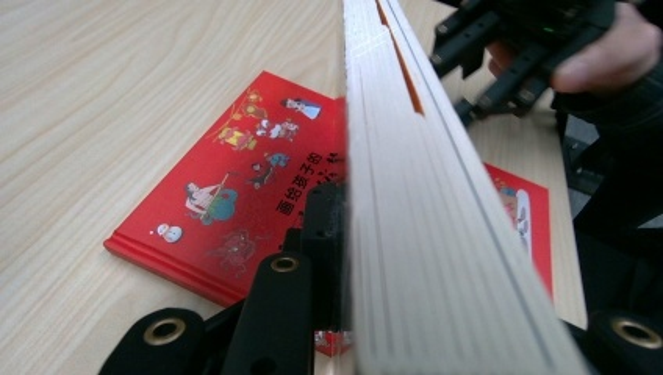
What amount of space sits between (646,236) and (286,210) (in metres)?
0.396

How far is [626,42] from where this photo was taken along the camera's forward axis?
0.191 m

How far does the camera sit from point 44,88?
0.238m

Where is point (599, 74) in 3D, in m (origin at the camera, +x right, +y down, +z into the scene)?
(0.155, -0.066, 0.194)

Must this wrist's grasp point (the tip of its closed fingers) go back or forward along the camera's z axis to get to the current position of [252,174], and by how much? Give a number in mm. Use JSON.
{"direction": "forward", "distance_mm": 102}

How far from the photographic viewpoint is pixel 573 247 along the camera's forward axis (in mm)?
243

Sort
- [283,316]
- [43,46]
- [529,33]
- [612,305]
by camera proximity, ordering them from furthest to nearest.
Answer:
[612,305]
[43,46]
[529,33]
[283,316]

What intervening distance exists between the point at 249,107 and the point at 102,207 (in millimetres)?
115

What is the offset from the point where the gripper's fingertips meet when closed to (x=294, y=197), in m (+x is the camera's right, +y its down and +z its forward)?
(-0.032, -0.001, 0.098)

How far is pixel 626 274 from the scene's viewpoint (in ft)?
1.084

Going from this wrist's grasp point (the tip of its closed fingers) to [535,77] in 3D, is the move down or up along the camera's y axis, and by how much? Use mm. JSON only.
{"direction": "up", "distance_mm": 72}

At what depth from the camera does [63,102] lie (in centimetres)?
23.4

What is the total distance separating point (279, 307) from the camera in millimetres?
65

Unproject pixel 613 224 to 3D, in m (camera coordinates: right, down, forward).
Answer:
(0.368, 0.048, 0.439)

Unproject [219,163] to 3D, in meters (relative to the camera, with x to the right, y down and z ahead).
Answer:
(-0.071, -0.016, 0.216)

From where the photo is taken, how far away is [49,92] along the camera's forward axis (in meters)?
0.236

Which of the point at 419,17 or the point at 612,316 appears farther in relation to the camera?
the point at 419,17

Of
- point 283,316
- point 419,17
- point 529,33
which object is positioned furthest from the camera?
point 419,17

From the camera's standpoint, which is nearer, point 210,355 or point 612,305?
point 210,355

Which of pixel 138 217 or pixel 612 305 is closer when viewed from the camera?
pixel 138 217

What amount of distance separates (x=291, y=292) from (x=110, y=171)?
0.194 m

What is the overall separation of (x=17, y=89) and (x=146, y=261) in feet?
0.561

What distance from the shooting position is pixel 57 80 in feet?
0.801

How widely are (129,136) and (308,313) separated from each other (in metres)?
0.219

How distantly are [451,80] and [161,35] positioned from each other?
0.893 ft

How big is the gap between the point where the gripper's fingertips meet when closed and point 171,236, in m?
0.119

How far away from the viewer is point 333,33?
351mm
